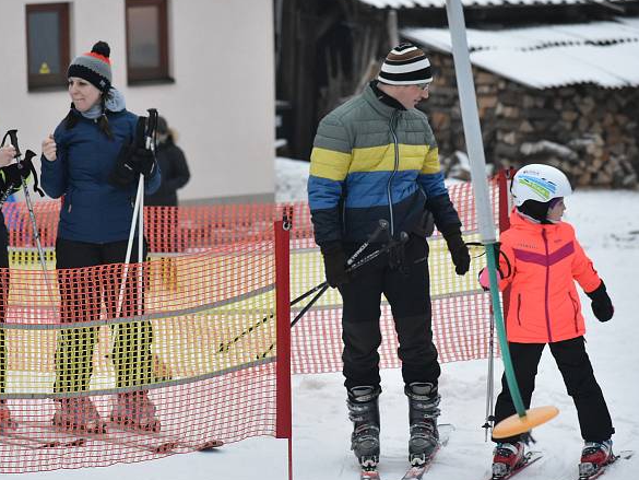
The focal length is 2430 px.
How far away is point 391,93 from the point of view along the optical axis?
10.9 meters

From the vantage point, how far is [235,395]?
37.0 feet

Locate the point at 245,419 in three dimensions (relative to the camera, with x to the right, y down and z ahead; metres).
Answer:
(-0.34, 0.83, 11.26)

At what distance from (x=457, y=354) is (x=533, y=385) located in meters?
2.05

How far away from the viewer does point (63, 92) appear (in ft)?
77.3

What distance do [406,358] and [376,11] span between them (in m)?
20.3

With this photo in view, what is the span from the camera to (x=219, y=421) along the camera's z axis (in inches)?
446

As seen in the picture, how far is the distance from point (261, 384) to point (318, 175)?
3.61 ft

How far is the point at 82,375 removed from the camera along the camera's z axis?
11.0 meters

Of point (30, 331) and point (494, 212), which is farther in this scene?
point (494, 212)

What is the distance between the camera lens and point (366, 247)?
1077cm

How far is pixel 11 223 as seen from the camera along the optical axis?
15462mm

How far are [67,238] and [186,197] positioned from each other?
1302 cm

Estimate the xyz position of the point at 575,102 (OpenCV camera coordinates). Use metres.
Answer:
(3.03, -1.63, 28.89)

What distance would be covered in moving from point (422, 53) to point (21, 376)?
2.34m

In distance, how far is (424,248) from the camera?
11.1 metres

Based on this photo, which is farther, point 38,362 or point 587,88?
point 587,88

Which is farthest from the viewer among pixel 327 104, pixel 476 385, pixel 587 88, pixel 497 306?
pixel 327 104

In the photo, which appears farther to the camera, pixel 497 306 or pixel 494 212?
pixel 494 212

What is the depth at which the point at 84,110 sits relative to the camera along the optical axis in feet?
38.4

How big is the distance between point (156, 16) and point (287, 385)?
14.0 m

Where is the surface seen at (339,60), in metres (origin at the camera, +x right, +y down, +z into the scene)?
(0.27, -2.49, 33.71)

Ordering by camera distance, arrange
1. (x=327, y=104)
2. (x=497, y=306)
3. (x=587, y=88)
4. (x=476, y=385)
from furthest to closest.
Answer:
(x=327, y=104)
(x=587, y=88)
(x=476, y=385)
(x=497, y=306)
